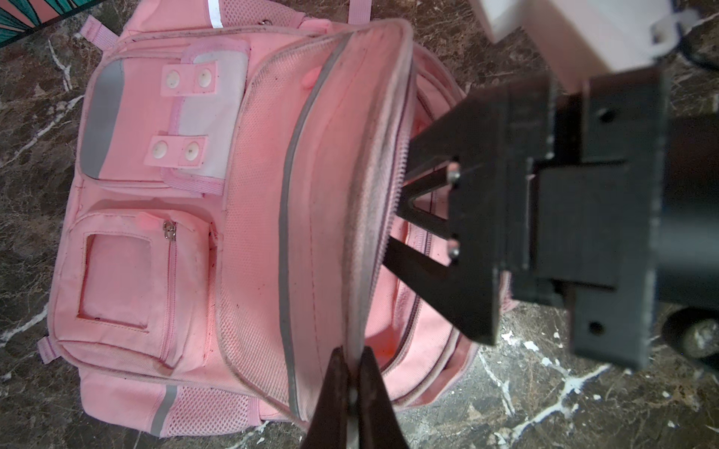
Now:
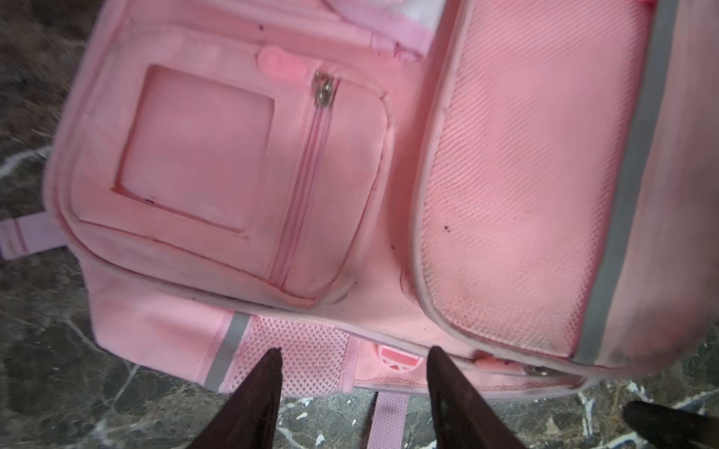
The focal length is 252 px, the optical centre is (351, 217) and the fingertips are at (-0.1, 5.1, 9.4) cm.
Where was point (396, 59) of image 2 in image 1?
[206, 201]
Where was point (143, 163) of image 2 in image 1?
[92, 295]
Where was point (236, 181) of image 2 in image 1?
[140, 295]
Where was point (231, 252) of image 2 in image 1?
[140, 343]
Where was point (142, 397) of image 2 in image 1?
[149, 446]
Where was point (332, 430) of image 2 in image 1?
[285, 448]
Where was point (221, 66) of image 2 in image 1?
[122, 227]
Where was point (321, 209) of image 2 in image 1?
[182, 305]
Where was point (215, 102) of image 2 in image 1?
[125, 248]
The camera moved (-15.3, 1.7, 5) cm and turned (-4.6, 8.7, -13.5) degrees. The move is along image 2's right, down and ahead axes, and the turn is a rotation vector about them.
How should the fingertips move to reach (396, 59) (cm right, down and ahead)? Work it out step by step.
Match in image 1: (206, 201)
Lens distortion: small
With the camera's turn undone = (206, 201) rotated by (4.6, -8.7, 13.5) degrees = (159, 135)
Disparity in x = 159 - 396 = -237 px
Pixels from centre = 159 - 351 = -192 px
Depth = (focal length · move right - pixels from centre · move ahead) / disparity = (252 · (-15.3) - (-192) · 5) / (-237) = (-3855.6 - (-960)) / (-237) = -2895.6 / (-237) = 12.2 cm
Right of the camera ≈ 2.2 cm
Down from the camera ≈ -7.2 cm
Offset = (right, down, depth) - fingertips = (2.2, -7.2, 12.2) - (-0.1, 5.1, 9.4) = (2.3, -12.3, 2.8) cm
Between the fingers? no
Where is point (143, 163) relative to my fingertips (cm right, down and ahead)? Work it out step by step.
Match in image 1: (92, 295)
Lens distortion: small
With the camera's turn undone = (92, 295) rotated by (4.6, -8.7, 13.5) degrees = (-9, 208)
Disparity in x = -9 - 143 = -152 px
Pixels from centre = -9 - 351 = -360 px
Depth = (focal length · move right - pixels from centre · move ahead) / disparity = (252 · (-15.3) - (-360) · 5) / (-152) = (-3855.6 - (-1800)) / (-152) = -2055.6 / (-152) = 13.5 cm
Right of the camera ≈ -11.1 cm
Down from the camera ≈ -2.7 cm
Offset = (right, down, depth) - fingertips = (-11.1, -2.7, 13.5) - (-0.1, 5.1, 9.4) = (-11.0, -7.8, 4.1) cm
Between the fingers? no
